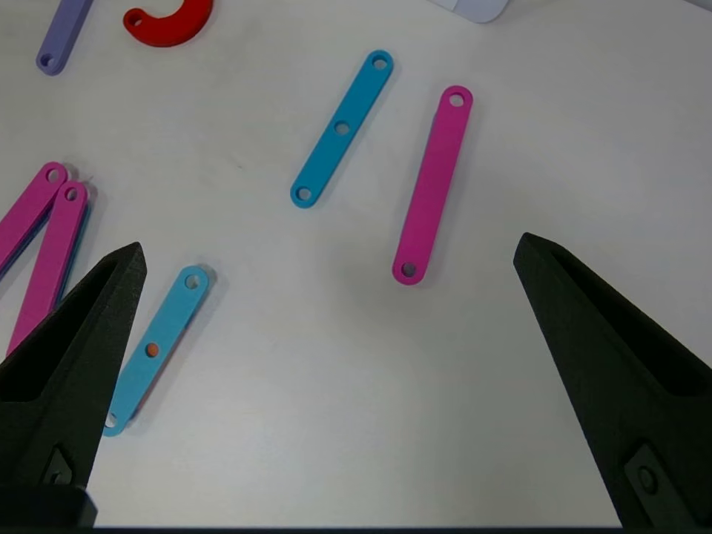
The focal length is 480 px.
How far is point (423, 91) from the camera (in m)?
0.323
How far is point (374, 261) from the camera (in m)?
0.310
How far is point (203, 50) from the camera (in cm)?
34.1
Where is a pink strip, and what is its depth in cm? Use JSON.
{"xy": [423, 217], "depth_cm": 29.9}
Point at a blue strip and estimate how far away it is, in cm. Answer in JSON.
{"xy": [370, 80], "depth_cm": 31.9}
